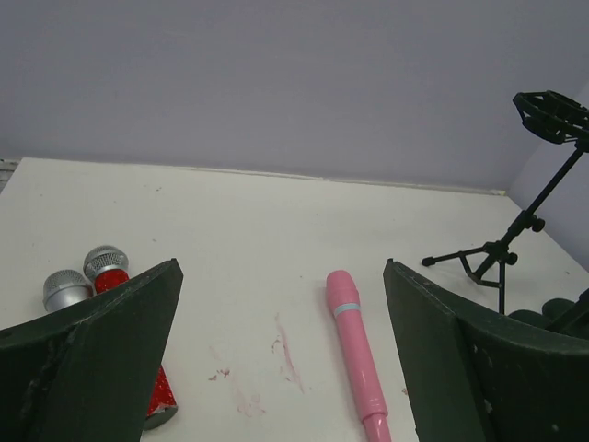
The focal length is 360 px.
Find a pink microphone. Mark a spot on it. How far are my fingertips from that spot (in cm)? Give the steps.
Where the fingertips would meet: pixel (281, 270), depth ~ 14.9 cm
Pink microphone: pixel (342, 292), depth ~ 49.6 cm
Forward = object depth - fingertip depth = 49.6 - 14.9 = 34.7 cm
Right of the fingertips ~ 6.9 cm
Down from the fingertips ~ 7.3 cm
Distance = sqrt(forward**2 + right**2 + down**2) = sqrt(34.7**2 + 6.9**2 + 7.3**2) = 36.1 cm
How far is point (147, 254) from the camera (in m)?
0.518
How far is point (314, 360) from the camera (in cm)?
45.4
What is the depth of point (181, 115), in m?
0.648
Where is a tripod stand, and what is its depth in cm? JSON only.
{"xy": [559, 120], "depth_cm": 40.1}
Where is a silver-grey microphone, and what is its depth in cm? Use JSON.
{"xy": [66, 287], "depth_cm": 39.8}
